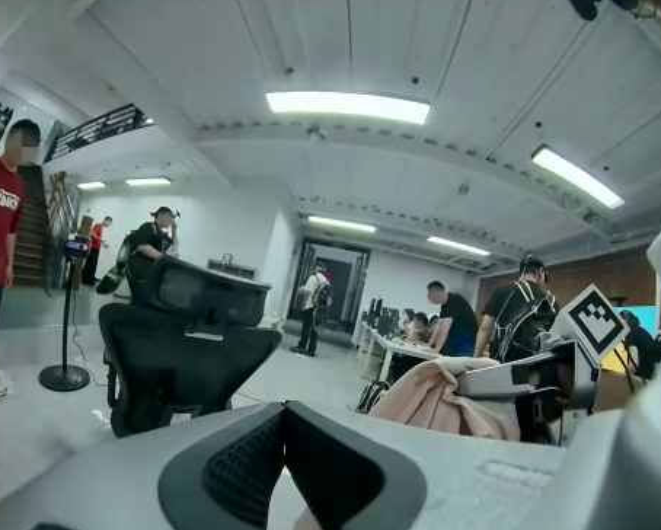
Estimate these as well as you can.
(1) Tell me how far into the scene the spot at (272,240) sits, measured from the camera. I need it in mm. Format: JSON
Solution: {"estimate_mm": 3572}
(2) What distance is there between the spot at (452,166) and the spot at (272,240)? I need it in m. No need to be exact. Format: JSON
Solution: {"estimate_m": 2.72}
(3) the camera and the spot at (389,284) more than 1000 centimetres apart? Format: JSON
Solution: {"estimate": false}
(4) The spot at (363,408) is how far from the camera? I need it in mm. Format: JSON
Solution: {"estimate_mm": 2047}
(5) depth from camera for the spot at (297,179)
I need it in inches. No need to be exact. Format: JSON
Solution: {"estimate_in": 142}
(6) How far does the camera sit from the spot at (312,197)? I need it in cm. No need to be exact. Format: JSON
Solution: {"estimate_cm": 416}
